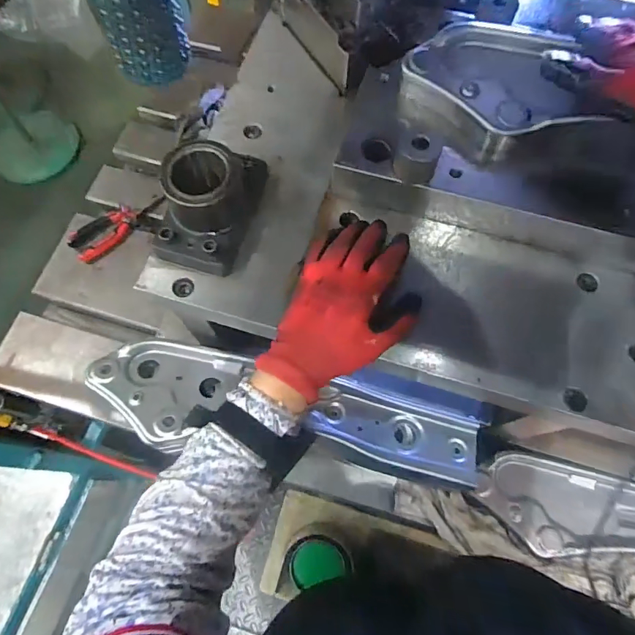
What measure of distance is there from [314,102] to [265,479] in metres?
0.42

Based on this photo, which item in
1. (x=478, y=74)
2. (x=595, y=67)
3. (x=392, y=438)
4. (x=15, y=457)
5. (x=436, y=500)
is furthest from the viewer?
(x=15, y=457)

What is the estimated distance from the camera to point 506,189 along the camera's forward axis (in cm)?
46.4

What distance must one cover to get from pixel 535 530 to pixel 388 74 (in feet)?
1.85

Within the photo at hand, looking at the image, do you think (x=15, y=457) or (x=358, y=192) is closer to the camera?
(x=358, y=192)

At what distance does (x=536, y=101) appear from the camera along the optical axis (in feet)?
1.37

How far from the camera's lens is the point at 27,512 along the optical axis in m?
0.92

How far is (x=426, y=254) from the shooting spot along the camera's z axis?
0.47 meters

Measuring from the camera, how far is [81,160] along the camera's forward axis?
2230mm

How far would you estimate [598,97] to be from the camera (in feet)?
1.23

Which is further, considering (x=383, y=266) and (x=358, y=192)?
(x=358, y=192)

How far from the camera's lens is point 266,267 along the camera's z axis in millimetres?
455

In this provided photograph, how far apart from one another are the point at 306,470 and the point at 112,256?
45.1 cm

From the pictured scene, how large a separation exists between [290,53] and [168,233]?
0.980ft

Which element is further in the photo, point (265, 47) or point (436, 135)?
point (265, 47)

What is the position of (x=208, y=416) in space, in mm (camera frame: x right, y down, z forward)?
(-95, 86, 387)

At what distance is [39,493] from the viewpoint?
93.5cm

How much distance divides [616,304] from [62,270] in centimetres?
75.0

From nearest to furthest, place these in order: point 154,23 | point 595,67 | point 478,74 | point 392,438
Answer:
point 154,23
point 595,67
point 478,74
point 392,438

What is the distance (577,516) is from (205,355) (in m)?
0.51

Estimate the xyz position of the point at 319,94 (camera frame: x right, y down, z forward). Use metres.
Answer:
(0.002, -0.266, 0.532)

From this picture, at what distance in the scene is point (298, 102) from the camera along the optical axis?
1.742ft

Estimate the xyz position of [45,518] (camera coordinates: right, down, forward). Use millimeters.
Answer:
(-557, 412, 915)
